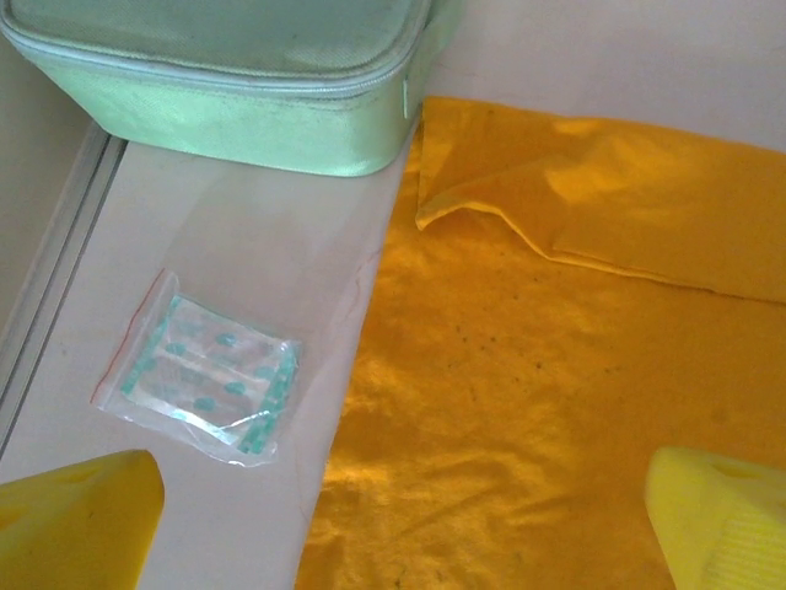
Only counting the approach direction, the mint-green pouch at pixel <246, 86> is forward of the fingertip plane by 7.2 inches.
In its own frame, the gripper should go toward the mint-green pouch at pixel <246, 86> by 2.9 inches to the left and 2.4 inches up.
